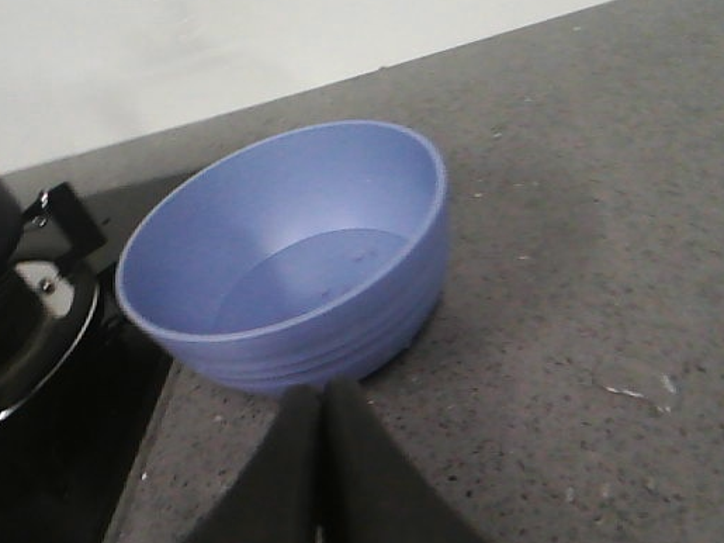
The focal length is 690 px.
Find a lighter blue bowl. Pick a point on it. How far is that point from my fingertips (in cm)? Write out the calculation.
Where the fingertips would meet: at (331, 432), depth ≈ 11.7 cm
Lighter blue bowl: at (288, 267), depth ≈ 35.9 cm
Forward = object depth − fingertip depth = 35.9 − 11.7 = 24.2 cm
Right of the fingertips ≈ -2.1 cm
Down from the fingertips ≈ -2.0 cm
Distance = √(forward² + right² + down²) = √(24.2² + (-2.1)² + (-2.0)²) = 24.4 cm
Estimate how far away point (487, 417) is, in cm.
26.6
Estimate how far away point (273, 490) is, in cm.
8.0
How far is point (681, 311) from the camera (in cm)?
27.4
